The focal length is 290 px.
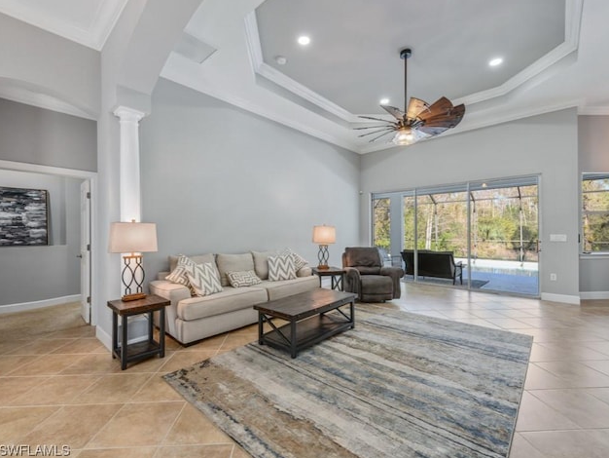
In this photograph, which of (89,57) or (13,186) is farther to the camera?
(13,186)

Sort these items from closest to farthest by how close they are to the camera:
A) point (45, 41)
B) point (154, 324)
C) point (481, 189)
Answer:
point (45, 41)
point (154, 324)
point (481, 189)

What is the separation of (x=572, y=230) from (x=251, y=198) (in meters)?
5.51

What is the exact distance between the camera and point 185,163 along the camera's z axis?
4.15 meters

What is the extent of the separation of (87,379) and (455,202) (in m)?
6.76

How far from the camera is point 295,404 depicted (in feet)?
6.86

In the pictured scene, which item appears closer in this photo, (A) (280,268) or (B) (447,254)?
(A) (280,268)

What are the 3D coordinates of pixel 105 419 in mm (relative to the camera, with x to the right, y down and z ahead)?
(-1359, 1300, 1965)

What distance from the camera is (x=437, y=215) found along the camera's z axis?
6612mm

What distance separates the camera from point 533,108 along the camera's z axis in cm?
508

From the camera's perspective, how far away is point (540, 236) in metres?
5.21

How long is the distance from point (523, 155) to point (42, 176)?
857 cm

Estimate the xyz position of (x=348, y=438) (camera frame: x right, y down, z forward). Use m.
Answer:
(0.27, 1.28, 1.75)

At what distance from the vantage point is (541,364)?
8.77 ft

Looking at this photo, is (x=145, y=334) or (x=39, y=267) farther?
(x=39, y=267)

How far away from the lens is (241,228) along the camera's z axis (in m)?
4.89

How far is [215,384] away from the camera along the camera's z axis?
93.6 inches

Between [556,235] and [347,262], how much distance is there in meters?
3.69

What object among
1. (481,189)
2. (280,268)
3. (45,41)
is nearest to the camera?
(45,41)

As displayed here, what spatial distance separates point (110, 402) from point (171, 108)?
3.51 meters

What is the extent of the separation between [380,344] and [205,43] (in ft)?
13.0

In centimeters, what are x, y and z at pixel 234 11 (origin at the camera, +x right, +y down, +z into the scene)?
(-68, -212, 282)

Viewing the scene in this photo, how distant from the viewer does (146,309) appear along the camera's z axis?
272cm
